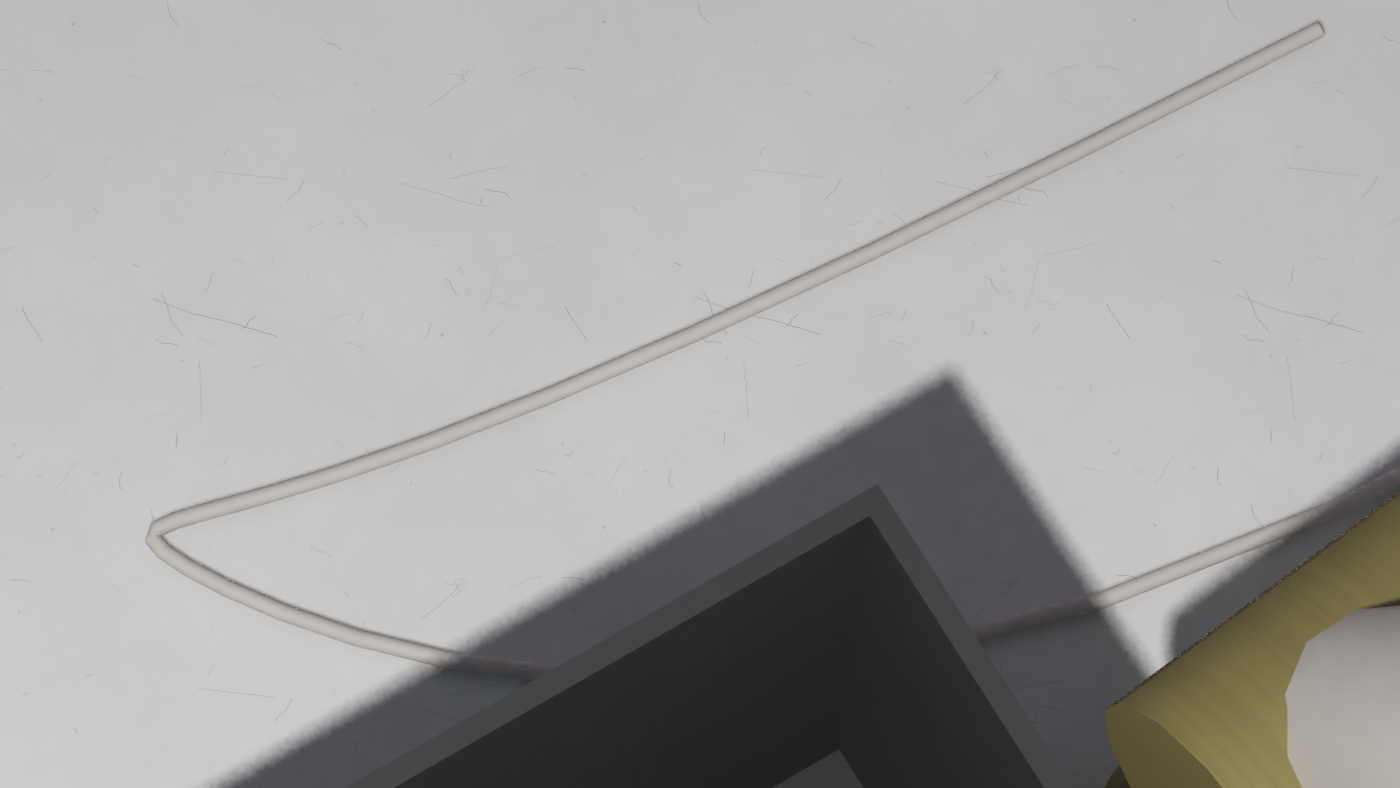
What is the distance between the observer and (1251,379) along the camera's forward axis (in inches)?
56.02

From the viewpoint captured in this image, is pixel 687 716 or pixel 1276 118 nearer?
pixel 687 716

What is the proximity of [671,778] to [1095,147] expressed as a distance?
260mm

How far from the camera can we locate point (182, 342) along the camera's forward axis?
142.4 cm

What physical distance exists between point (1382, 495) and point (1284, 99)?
5.04 inches

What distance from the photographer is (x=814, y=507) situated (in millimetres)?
1409

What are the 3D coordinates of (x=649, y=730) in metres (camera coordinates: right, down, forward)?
(-0.013, 0.087, 1.241)

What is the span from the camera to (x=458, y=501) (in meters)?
1.41

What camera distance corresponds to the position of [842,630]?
1262 millimetres

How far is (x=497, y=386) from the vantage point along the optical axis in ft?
4.66

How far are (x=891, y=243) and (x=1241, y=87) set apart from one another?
11.9 cm

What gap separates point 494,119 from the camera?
1449mm

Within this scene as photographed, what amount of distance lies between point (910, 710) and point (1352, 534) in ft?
0.44

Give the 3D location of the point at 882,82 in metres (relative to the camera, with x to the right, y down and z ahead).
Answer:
(0.055, -0.094, 1.454)

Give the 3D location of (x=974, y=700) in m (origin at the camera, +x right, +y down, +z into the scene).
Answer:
(0.067, 0.075, 1.176)

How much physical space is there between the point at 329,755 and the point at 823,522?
25.8 centimetres

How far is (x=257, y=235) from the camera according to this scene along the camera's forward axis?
4.710 feet

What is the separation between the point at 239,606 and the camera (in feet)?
4.58

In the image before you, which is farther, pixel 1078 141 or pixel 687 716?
pixel 1078 141

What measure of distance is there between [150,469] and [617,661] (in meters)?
0.29
